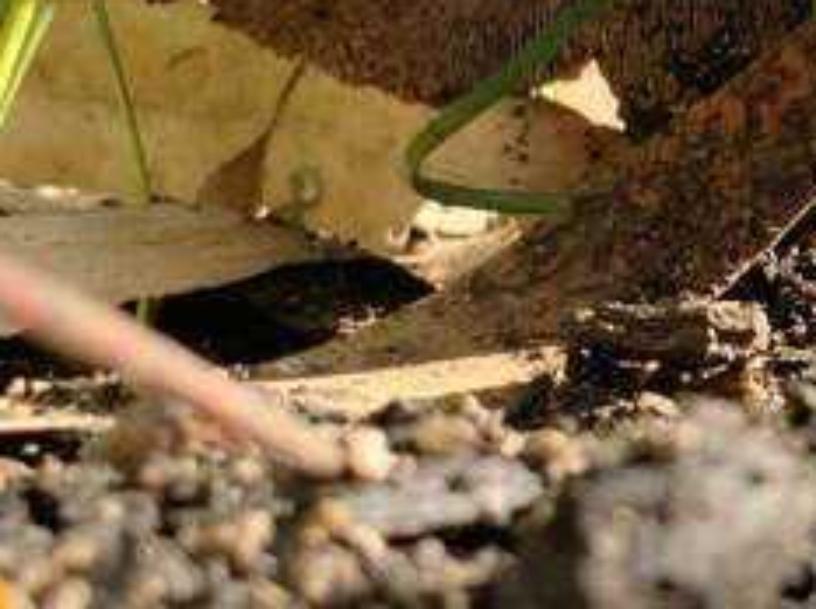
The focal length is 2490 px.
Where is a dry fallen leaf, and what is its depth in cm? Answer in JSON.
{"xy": [250, 127], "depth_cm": 21.3}
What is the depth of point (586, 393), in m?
0.146
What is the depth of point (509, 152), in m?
0.190
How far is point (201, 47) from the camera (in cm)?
21.5
